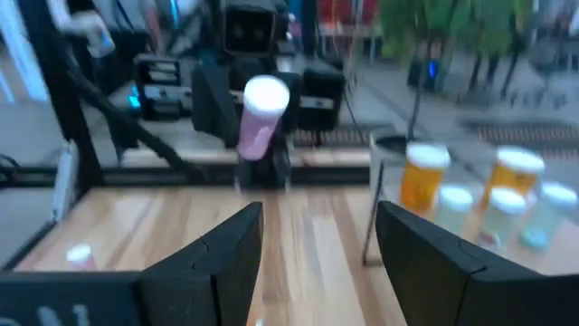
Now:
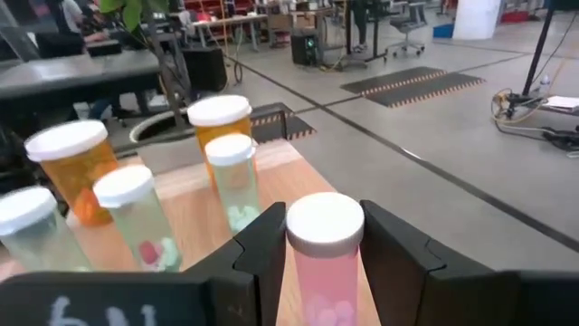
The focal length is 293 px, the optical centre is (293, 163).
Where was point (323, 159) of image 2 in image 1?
hidden
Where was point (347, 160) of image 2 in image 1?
hidden
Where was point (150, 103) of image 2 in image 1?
hidden
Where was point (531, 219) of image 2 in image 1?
out of view
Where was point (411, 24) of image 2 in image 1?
[557, 70]
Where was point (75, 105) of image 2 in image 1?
hidden
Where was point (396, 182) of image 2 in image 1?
hidden
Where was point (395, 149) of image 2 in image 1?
hidden
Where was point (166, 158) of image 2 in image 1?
hidden
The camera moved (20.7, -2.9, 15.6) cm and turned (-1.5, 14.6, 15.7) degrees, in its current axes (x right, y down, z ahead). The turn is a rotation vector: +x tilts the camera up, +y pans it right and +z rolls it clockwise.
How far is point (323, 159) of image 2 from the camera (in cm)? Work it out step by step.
Same point in image 1: hidden, so can't triangulate
Depth: about 229.5 cm
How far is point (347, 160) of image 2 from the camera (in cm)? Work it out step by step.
Same point in image 1: hidden, so can't triangulate
Depth: about 224.8 cm
